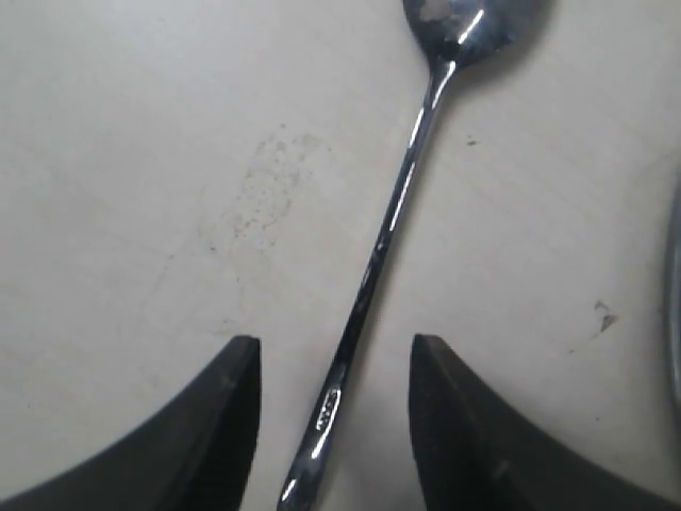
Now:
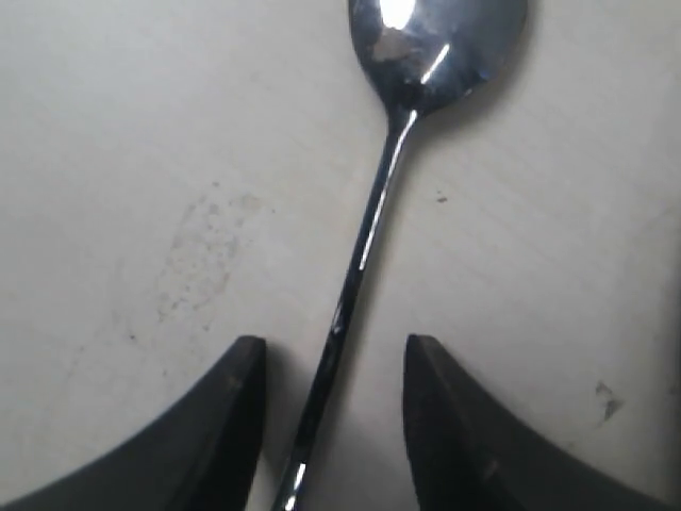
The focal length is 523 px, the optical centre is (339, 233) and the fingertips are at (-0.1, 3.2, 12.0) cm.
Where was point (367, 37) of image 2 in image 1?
[415, 1]
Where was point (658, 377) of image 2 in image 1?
[648, 298]
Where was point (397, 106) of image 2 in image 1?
[437, 60]
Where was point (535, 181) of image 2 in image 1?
[551, 128]
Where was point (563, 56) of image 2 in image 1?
[580, 23]
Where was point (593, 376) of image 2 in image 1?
[592, 295]
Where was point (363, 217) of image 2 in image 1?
[404, 157]
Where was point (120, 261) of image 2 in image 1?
[204, 186]
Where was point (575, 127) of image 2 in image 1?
[587, 83]
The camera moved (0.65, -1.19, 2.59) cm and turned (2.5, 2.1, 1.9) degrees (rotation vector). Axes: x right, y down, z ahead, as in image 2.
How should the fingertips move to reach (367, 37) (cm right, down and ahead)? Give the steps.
In image 1: (415, 1)
Lens distortion: small
With the camera's turn undone = (415, 1) rotated by (-2.5, -2.1, -1.9) degrees = (387, 27)
Shift in x = 387 - 367 = 20 px
Pixels from centre = 387 - 339 = 48 px
Depth = (focal length * move right - pixels from centre * move ahead) / shift = (523 * 0.65 - 48 * 2.59) / 20 = (339.95 - 124.32) / 20 = 215.63 / 20 = 10.8 cm
Right of the camera = (x - centre x) * depth / focal length = (367 - 339) * 10.8 / 523 = 0.6 cm
Down from the camera = (y - centre y) * depth / focal length = (37 - 233) * 10.8 / 523 = -4.0 cm
From the fingertips = (right, down, depth) - fingertips = (0.6, -4.0, 10.8) - (-0.1, 3.2, 12.0) = (0.7, -7.2, -1.2) cm
Between the fingers? no
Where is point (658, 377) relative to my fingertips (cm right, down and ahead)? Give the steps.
In image 1: (648, 298)
Lens distortion: small
With the camera's turn undone = (648, 298) rotated by (-2.5, -2.1, -1.9) degrees = (627, 310)
Shift in y = 310 - 377 = -67 px
Pixels from centre = 310 - 233 = 77 px
Depth = (focal length * move down - pixels from centre * move ahead) / shift = (523 * (-1.19) - 77 * 2.59) / (-67) = (-622.37 - 199.43) / (-67) = -821.8 / (-67) = 12.3 cm
Right of the camera = (x - centre x) * depth / focal length = (658 - 339) * 12.3 / 523 = 7.5 cm
Down from the camera = (y - centre y) * depth / focal length = (377 - 233) * 12.3 / 523 = 3.4 cm
From the fingertips = (right, down, depth) - fingertips = (7.5, 3.4, 12.3) - (-0.1, 3.2, 12.0) = (7.6, 0.2, 0.3) cm
Between the fingers? no
